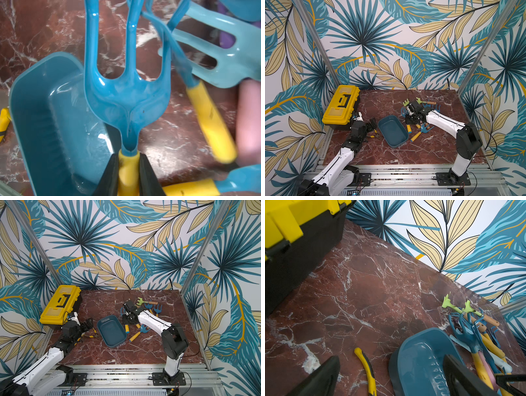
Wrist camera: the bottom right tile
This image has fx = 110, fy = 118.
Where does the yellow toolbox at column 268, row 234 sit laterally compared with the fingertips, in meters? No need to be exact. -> Should be 0.12 m left.
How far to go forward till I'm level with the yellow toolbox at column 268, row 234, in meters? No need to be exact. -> Approx. 0.06 m.
